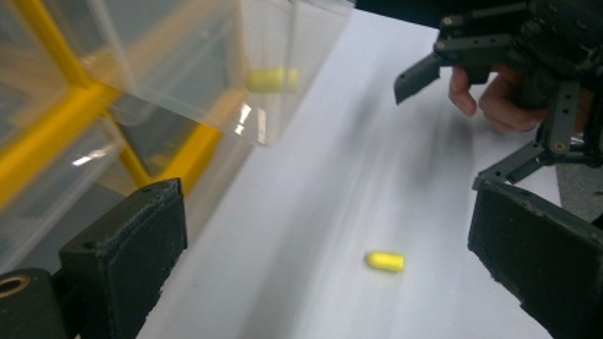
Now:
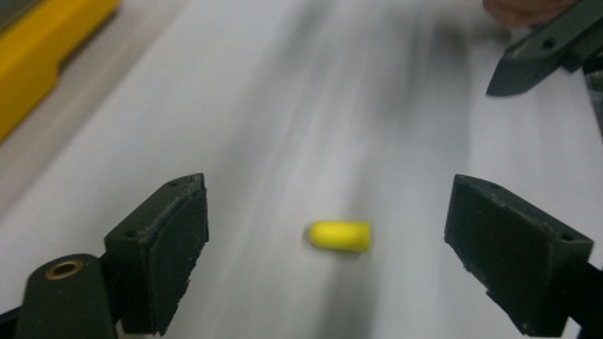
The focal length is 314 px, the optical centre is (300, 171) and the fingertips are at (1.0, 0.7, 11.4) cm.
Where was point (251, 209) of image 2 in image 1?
[332, 242]
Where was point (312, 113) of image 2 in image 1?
[367, 181]
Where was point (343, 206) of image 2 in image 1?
[387, 243]
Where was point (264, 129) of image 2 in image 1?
[337, 191]
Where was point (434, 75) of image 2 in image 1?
[449, 158]
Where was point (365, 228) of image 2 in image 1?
[401, 257]
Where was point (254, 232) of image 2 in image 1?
[334, 256]
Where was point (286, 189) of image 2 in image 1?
[352, 231]
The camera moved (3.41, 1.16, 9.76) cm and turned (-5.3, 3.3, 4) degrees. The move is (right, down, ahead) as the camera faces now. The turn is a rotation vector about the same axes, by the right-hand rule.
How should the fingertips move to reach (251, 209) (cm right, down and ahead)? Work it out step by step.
Same point in image 1: (332, 242)
Lens distortion: small
With the camera's turn undone = (332, 242) rotated by (5.3, -3.3, -4) degrees = (317, 210)
Parallax in x = 317 − 251 = 66 px
Pixels from centre = 317 − 300 = 17 px
Depth = (focal length × move right − pixels from centre × move ahead) ÷ parallax = (314 × 3.41 − 17 × 9.76) ÷ 66 = (1070.74 − 165.92) ÷ 66 = 904.82 ÷ 66 = 13.7 cm
Right of the camera = (x − centre x) × depth ÷ focal length = (251 − 300) × 13.7 ÷ 314 = -2.1 cm
Down from the camera = (y − centre y) × depth ÷ focal length = (209 − 171) × 13.7 ÷ 314 = 1.7 cm
Offset = (right, down, depth) − fingertips = (-2.1, 1.7, 13.7) − (1.0, 0.7, 11.4) = (-3.1, 1.0, 2.3) cm
Would the fingertips close on that exact spot? no
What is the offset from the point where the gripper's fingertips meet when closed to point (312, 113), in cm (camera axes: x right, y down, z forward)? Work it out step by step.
Same point in image 1: (367, 181)
Lens distortion: small
With the camera's turn undone = (367, 181) rotated by (5.3, -3.3, -4) degrees = (348, 148)
Parallax in x = 348 − 312 = 36 px
Pixels from centre = 348 − 300 = 48 px
Depth = (focal length × move right − pixels from centre × move ahead) ÷ parallax = (314 × 3.41 − 48 × 9.76) ÷ 36 = (1070.74 − 468.48) ÷ 36 = 602.26 ÷ 36 = 16.7 cm
Right of the camera = (x − centre x) × depth ÷ focal length = (312 − 300) × 16.7 ÷ 314 = 0.6 cm
Down from the camera = (y − centre y) × depth ÷ focal length = (113 − 171) × 16.7 ÷ 314 = -3.1 cm
Offset = (right, down, depth) − fingertips = (0.6, -3.1, 16.7) − (1.0, 0.7, 11.4) = (-0.4, -3.8, 5.3) cm
Would the fingertips close on that exact spot? no
